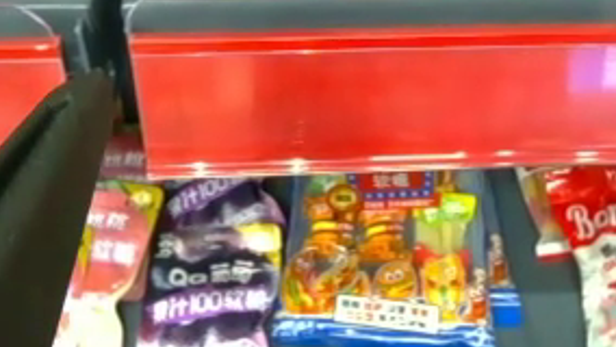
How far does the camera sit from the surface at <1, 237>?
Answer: Looks like 92 mm.
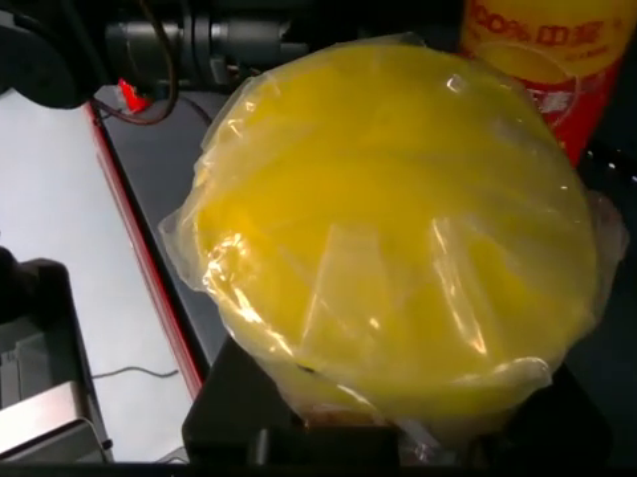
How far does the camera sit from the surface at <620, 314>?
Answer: Looks like 272 mm.
